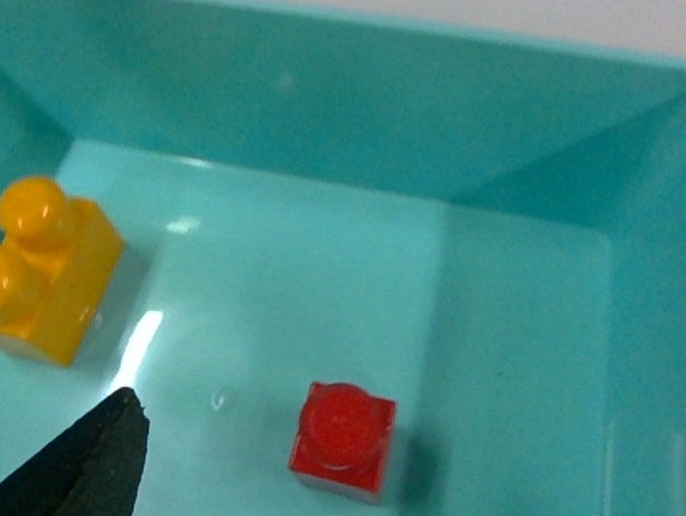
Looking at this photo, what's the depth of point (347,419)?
Maybe 218 millimeters.
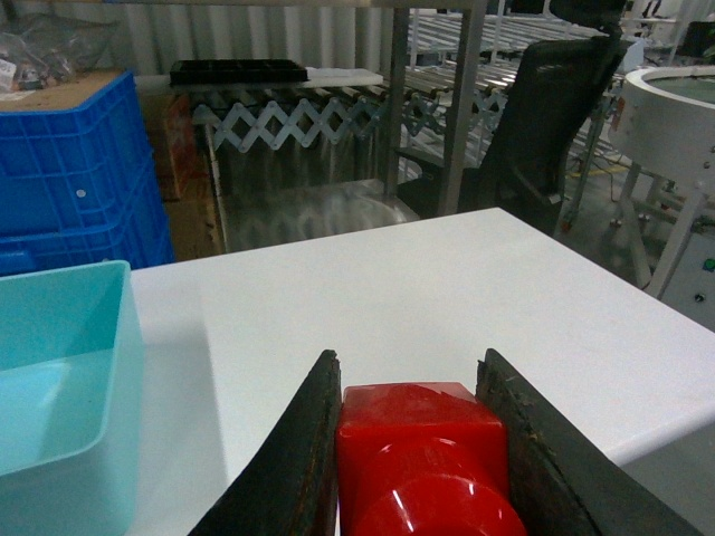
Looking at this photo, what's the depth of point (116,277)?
Maybe 453 millimeters.
